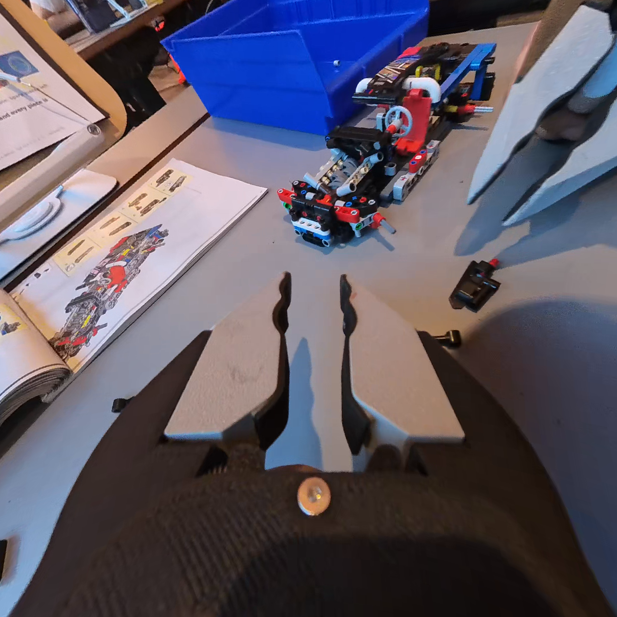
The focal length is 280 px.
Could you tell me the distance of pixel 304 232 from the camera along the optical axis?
23.4 centimetres

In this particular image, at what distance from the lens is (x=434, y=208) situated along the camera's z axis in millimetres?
226

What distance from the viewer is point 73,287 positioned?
29.5 cm

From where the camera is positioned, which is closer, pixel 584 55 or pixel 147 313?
pixel 584 55

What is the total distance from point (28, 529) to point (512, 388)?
0.975 ft

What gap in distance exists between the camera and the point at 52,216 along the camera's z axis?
0.403 m

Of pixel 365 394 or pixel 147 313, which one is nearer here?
pixel 365 394

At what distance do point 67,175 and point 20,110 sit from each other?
0.072m

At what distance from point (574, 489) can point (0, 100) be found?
1.868 feet

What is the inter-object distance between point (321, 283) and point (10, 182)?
35.8 cm

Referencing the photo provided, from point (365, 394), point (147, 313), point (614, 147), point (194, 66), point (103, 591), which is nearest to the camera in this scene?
point (103, 591)

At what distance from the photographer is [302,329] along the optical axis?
0.660 feet

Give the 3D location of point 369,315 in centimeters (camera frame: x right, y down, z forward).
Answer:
(2.2, 0.2, 10.1)

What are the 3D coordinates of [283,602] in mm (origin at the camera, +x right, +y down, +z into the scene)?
(-3, 41, 40)

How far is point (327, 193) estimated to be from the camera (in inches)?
9.01

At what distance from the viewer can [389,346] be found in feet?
0.287

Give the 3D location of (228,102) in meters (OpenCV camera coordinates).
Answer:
(-0.117, -0.304, 0.404)

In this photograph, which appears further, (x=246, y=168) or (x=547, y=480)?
(x=246, y=168)

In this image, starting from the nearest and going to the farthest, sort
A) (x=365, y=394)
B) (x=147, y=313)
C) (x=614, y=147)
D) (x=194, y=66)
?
(x=365, y=394), (x=614, y=147), (x=147, y=313), (x=194, y=66)

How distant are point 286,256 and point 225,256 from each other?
0.207 feet

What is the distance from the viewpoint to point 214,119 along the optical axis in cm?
45.6

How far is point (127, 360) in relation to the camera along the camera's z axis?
23.1 cm

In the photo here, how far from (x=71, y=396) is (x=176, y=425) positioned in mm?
227
